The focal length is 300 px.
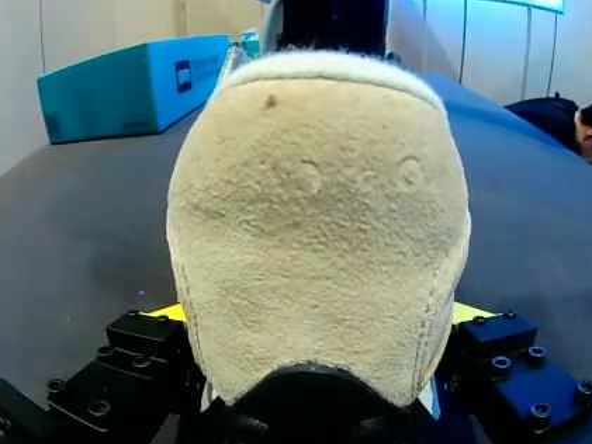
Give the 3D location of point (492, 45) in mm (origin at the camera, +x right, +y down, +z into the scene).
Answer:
(1321, -1163, 1417)

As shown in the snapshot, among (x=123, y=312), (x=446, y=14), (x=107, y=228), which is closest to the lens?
(x=123, y=312)

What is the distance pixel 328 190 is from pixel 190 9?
9.747 feet

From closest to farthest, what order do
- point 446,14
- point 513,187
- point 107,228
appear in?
point 107,228
point 513,187
point 446,14

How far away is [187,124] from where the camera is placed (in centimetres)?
43.3

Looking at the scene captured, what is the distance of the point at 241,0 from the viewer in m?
1.945

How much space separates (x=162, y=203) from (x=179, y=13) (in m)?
2.870

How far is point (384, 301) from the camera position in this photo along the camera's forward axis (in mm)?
55

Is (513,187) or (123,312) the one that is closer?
(123,312)

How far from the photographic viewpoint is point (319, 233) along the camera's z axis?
53 millimetres

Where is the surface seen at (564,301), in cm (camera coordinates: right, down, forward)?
(15.9, 5.6, 12.1)

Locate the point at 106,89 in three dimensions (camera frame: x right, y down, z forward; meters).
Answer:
(-0.304, -0.194, 0.363)

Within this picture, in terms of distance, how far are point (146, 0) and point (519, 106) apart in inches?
109.51

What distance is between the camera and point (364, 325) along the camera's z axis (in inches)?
2.17

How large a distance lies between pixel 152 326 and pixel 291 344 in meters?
0.040

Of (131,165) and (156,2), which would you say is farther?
(156,2)

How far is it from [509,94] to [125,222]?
7.394 ft

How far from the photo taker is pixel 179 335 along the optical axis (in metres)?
0.072

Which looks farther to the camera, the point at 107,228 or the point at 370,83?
the point at 107,228

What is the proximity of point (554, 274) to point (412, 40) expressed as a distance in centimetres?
208.7

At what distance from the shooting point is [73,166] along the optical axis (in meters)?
0.330

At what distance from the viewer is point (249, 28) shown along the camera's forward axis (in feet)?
6.831

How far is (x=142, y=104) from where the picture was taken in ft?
1.241
